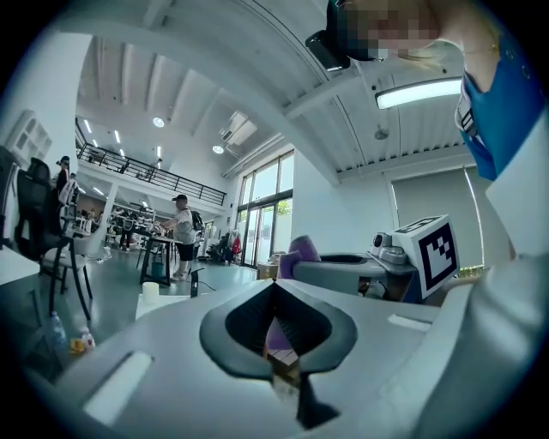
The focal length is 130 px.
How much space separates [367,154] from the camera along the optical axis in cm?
207.7

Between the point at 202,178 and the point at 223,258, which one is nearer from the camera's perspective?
the point at 223,258

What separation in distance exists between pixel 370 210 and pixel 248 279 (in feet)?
10.864

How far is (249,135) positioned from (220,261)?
17.814ft

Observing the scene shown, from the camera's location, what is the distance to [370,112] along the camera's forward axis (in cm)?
125.8

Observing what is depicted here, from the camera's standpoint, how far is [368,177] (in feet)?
7.861

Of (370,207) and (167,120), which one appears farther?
(167,120)

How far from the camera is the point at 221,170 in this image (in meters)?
6.928

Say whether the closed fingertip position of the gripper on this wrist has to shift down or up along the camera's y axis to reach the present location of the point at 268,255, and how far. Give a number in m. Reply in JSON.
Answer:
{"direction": "down", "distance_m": 1.286}

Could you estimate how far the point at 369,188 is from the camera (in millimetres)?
2356

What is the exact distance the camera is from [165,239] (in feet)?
5.542

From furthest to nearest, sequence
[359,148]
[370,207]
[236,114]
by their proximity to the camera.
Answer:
[236,114] → [370,207] → [359,148]

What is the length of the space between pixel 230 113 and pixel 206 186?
371.9 centimetres

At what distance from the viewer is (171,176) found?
513.4 cm

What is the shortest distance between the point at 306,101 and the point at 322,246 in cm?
274.2

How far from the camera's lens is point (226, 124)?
14.313ft

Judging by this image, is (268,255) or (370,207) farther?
(268,255)

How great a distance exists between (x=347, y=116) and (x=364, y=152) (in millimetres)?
933

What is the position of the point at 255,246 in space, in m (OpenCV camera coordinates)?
(-0.719, 1.152, 4.864)

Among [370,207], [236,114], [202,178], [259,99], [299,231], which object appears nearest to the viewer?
[259,99]

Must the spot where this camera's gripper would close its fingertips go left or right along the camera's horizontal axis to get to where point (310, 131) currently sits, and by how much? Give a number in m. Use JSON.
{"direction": "right", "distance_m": 0.568}

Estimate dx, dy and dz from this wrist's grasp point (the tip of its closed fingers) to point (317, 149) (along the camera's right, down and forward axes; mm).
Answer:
(741, -1200, 1903)

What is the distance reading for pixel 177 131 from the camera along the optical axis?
507.9cm

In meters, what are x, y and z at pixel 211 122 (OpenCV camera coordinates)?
(-2.866, -4.340, 4.840)

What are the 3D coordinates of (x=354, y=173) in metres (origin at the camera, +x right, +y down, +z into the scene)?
(1.792, -0.956, 2.537)

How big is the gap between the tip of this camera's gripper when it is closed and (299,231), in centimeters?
335.2

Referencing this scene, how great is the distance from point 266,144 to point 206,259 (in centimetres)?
548.9
